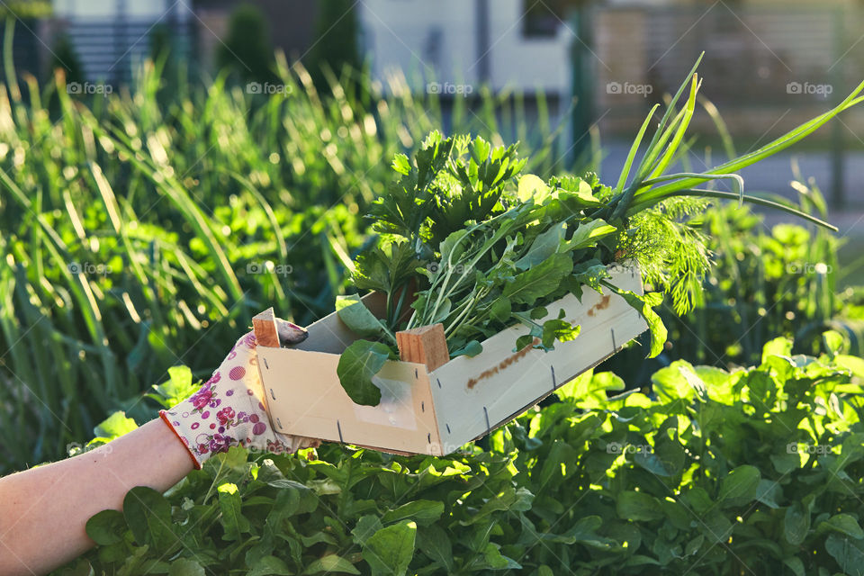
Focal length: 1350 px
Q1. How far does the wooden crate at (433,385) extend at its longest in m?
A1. 0.35 metres

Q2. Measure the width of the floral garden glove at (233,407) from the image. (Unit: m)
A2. 0.10 metres

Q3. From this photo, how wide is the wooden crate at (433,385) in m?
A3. 0.15 metres

